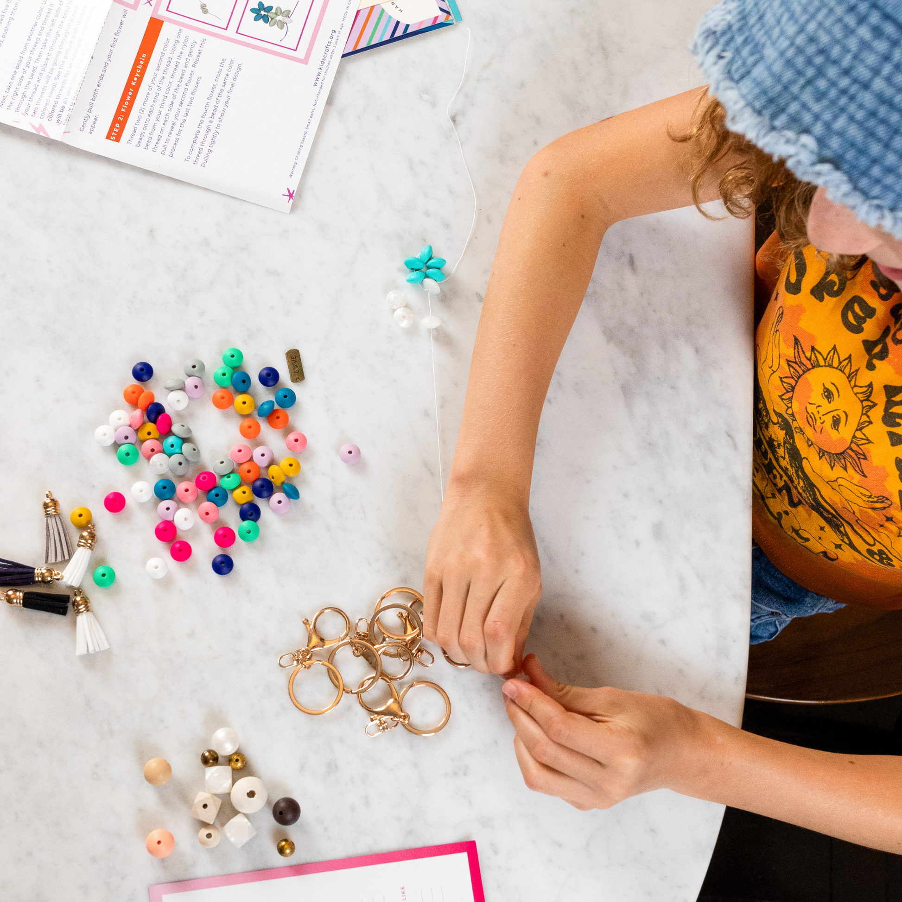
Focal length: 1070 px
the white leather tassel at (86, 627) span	0.036 m.
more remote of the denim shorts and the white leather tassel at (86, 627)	The denim shorts.
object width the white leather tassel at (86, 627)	0.013 m.
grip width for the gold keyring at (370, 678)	0.030 m.
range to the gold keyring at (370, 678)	0.582 m.
